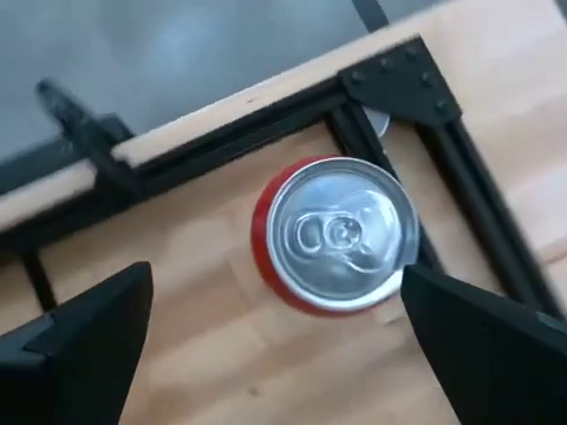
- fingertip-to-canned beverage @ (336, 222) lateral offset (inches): 1.2 right
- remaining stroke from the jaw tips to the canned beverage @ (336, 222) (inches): 2.8
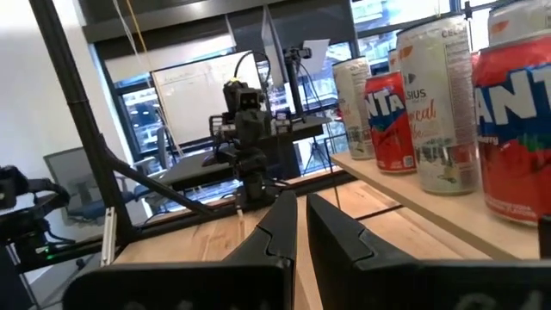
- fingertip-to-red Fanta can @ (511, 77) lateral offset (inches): 5.0 right
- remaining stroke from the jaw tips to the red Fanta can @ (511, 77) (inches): 2.9
